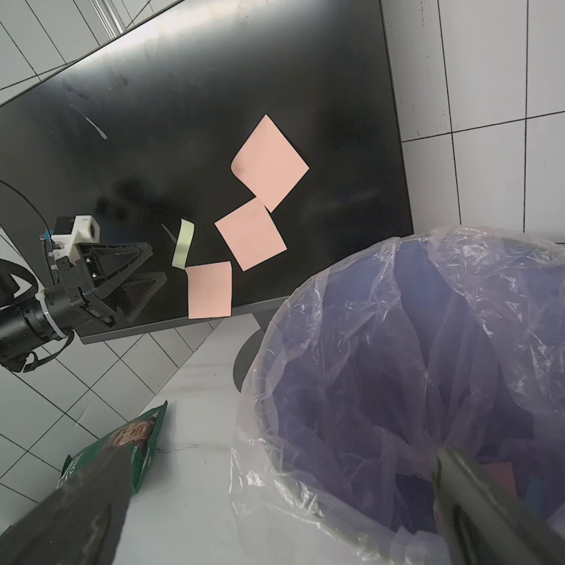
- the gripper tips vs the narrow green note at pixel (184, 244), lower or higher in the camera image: lower
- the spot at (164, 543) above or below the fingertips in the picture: below
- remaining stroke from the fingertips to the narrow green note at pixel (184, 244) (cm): 38.0
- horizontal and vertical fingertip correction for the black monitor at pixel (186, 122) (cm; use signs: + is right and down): -12.3, -7.8
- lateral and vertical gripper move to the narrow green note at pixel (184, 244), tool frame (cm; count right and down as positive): -15.2, 7.4
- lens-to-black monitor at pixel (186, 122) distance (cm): 38.5
